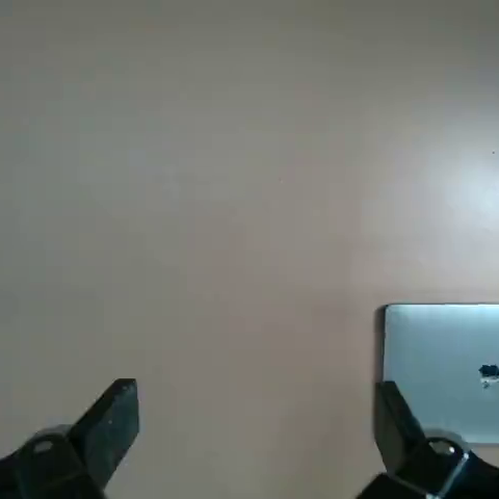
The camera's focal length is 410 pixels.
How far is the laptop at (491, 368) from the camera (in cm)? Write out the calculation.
Physical size ≈ 20.5 cm
Edge pixels: (490, 443), (493, 305)
Apparent size = √((493 − 490)² + (443 − 305)²) = 138 px
Depth = focal length × physical size ÷ apparent size = 410 × 20.5 ÷ 138 = 60.9 cm
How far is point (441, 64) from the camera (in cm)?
52.5
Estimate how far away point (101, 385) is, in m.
0.595
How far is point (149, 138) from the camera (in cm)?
54.9
